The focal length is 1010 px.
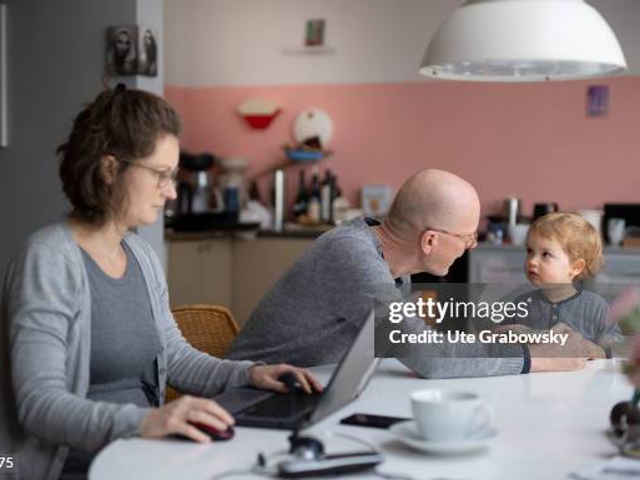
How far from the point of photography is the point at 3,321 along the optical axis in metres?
1.98

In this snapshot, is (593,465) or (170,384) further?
(170,384)

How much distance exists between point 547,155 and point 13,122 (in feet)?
11.0

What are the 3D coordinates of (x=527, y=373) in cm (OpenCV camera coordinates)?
(48, 31, 234)

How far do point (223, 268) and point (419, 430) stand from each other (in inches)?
195

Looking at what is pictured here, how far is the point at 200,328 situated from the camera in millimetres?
2859

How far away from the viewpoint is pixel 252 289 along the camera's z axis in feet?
21.3

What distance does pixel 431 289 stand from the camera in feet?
12.0

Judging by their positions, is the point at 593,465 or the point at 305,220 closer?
the point at 593,465

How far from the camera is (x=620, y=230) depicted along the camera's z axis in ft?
18.8

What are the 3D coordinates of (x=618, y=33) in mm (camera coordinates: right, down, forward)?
(1771, -1230, 6006)

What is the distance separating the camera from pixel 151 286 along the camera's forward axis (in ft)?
7.21

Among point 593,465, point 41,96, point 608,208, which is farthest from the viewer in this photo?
point 608,208

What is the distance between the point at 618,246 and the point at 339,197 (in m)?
1.82

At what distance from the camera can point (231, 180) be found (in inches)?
265

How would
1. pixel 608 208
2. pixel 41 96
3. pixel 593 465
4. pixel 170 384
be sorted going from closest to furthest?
pixel 593 465, pixel 170 384, pixel 41 96, pixel 608 208

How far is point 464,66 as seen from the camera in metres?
2.62

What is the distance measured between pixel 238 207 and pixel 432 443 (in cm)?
521

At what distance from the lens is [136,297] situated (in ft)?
7.03

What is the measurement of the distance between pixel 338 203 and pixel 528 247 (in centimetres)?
341

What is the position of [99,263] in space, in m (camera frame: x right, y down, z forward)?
(-0.46, 0.05, 2.08)

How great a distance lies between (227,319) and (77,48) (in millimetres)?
1705

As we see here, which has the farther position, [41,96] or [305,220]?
[305,220]
